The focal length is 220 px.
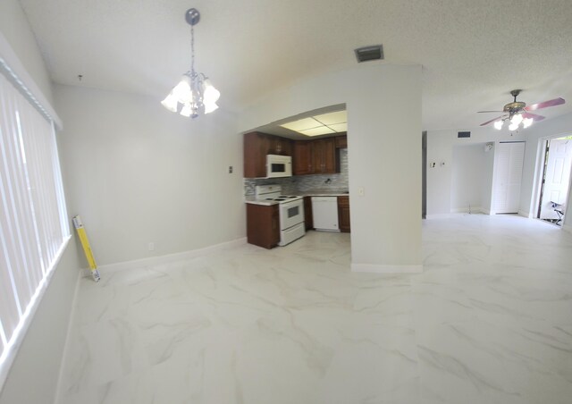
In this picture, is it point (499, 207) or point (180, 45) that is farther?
point (499, 207)

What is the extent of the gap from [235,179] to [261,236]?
115cm

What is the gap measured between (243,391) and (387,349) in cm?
103

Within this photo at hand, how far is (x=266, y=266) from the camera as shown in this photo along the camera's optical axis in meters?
3.16

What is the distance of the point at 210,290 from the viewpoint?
8.39 feet

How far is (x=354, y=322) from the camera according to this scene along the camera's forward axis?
1919mm

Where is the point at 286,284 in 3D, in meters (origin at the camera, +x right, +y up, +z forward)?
(0.01, -0.97, 2.62)

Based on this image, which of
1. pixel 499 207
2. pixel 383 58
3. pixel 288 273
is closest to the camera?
pixel 383 58

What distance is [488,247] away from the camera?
360 centimetres

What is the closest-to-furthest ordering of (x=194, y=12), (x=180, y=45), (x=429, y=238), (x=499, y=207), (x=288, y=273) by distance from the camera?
(x=194, y=12)
(x=180, y=45)
(x=288, y=273)
(x=429, y=238)
(x=499, y=207)

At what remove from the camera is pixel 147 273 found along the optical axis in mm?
3037

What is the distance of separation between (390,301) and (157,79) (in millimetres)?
3551

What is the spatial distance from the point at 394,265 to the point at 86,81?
4.31 metres

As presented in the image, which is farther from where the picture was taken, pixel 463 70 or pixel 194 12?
pixel 463 70

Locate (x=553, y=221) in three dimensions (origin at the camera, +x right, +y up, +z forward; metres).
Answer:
(6.07, -0.44, 5.09)

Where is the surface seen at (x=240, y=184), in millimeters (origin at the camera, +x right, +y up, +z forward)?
(-851, 329, 4227)

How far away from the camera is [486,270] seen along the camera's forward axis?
110 inches

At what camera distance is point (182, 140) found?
3.48 meters

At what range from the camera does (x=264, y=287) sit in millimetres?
2578

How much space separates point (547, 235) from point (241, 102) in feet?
19.4

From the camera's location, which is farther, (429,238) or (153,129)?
(429,238)

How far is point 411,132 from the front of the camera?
8.30ft

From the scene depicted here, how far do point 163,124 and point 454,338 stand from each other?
4112 mm
